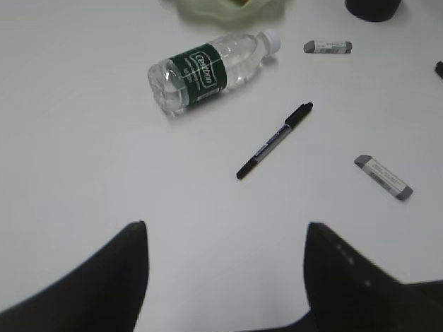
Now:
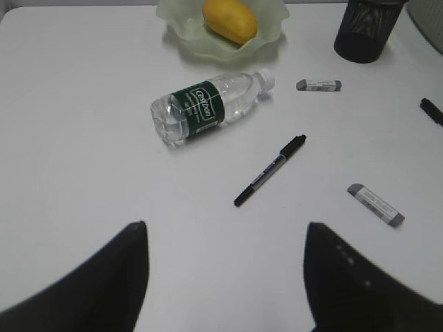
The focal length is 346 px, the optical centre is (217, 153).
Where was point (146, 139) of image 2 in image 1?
[144, 107]
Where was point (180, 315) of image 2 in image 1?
[182, 290]
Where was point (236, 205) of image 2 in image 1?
[238, 178]
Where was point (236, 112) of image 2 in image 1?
[239, 78]
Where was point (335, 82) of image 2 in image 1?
[346, 43]
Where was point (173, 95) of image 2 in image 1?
[171, 59]
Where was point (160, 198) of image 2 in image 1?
[160, 171]
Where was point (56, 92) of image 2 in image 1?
[46, 56]
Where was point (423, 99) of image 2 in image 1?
[438, 63]
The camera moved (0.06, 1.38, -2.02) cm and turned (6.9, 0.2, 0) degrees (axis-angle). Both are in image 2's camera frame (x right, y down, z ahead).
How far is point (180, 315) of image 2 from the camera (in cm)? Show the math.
Match in image 1: (182, 290)
Lens distortion: small
Corrected for the turn = (182, 290) rotated by (-6.9, -0.2, 0) degrees = (179, 341)
Parallax in y = 341 - 315 = 26 px
Pixels from centre = 341 - 153 = 188 px
Depth = (focal length × move down - pixels from centre × move ahead) / parallax = (346 × 1.38 - 188 × (-2.02)) / 26 = (477.48 - (-379.76)) / 26 = 857.24 / 26 = 33.0 cm
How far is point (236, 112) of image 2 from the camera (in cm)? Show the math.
Match in image 1: (239, 78)
Lens distortion: small
Corrected for the turn = (239, 78) rotated by (-6.9, -0.2, 0) degrees = (237, 121)
Parallax in y = 121 - 112 = 9 px, too small to triangulate
Depth ≈ 46.5 cm
